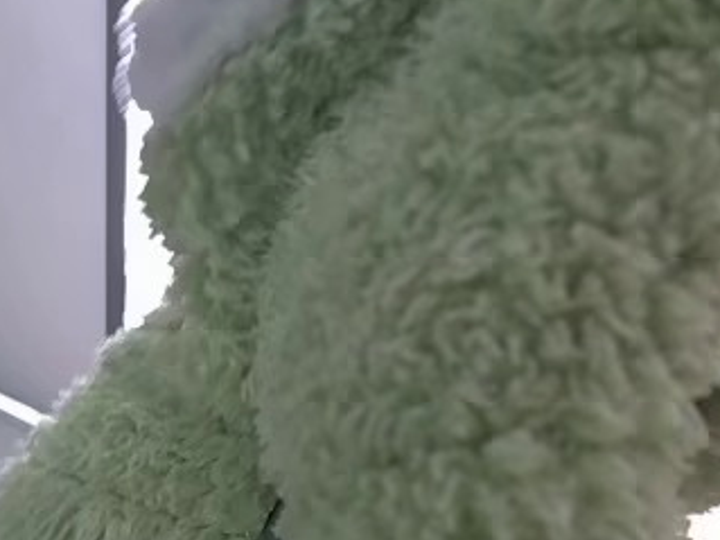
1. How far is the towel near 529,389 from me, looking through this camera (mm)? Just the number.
54
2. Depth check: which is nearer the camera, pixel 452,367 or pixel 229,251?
pixel 452,367
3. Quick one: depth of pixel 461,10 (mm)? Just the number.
64
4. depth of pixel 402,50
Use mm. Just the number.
70
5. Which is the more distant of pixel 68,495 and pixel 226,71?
pixel 68,495
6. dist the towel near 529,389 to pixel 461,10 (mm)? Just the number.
27
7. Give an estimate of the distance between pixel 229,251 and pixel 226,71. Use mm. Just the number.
17
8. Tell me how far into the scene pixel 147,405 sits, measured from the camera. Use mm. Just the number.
102
